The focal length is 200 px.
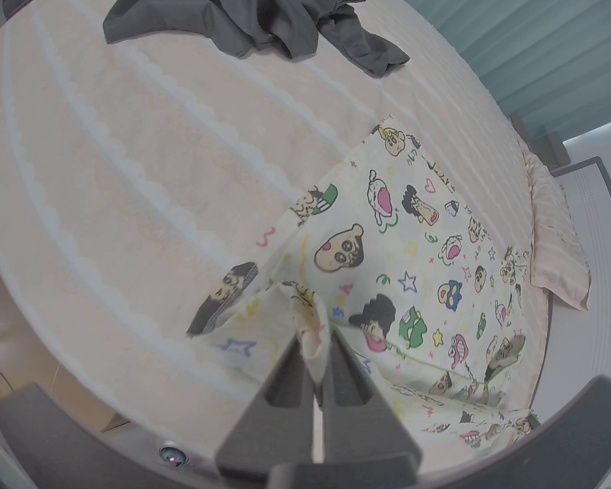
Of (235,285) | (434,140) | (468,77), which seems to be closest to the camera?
(235,285)

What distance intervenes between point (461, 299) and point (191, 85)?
1.353 ft

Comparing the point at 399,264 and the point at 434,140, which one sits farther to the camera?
the point at 434,140

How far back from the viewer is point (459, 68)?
46.8 centimetres

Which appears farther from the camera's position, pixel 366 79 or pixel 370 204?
pixel 366 79

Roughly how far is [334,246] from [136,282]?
15.2cm

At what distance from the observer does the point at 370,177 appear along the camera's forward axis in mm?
196

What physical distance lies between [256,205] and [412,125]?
0.255m

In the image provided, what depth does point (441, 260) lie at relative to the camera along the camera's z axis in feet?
0.754

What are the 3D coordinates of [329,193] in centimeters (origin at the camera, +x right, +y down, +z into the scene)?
(2.1, -4.5, 17.6)

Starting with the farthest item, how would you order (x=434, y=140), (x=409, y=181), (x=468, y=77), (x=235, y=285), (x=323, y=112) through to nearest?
(x=468, y=77) → (x=434, y=140) → (x=409, y=181) → (x=323, y=112) → (x=235, y=285)

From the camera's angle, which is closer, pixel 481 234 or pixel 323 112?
pixel 323 112

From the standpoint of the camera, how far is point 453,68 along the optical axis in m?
0.427

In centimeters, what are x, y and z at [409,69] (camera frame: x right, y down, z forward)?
(20.2, -33.8, 28.3)

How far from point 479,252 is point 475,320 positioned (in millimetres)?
111

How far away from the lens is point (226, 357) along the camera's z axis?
0.441 ft

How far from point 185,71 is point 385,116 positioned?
24.0cm

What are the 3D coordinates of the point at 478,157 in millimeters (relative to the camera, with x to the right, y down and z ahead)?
(382, -183, 334)

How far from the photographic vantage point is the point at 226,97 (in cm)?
15.5

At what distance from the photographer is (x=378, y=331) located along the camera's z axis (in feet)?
0.579

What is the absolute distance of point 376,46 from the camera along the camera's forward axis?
227 millimetres

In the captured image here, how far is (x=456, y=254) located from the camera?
0.245 meters

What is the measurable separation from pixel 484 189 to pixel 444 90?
254 millimetres
